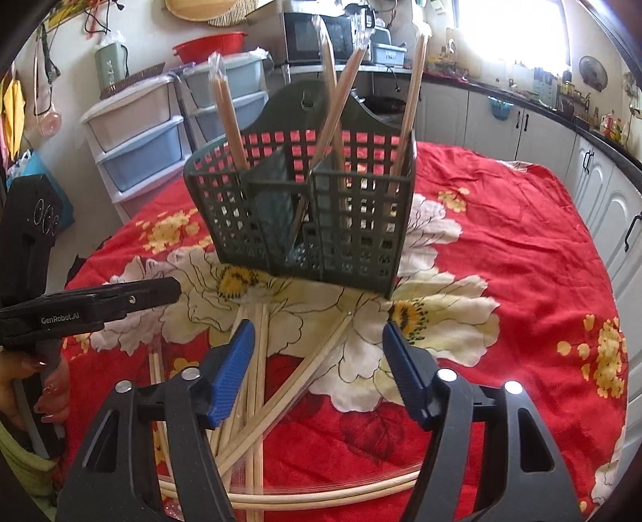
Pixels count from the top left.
Checking: how far is pixel (236, 278) from my camera right now? Answer in inches. Tell me briefly.
Answer:
I'd estimate 8.5 inches.
please estimate depth for pixel (165, 102)
Answer in inches. Tell me briefly.
Answer:
Roughly 22.8 inches from the viewpoint.
How much distance separates the camera from pixel (325, 82)? Answer in inches. Tell me briefly.
Answer:
The depth is 6.0 inches.
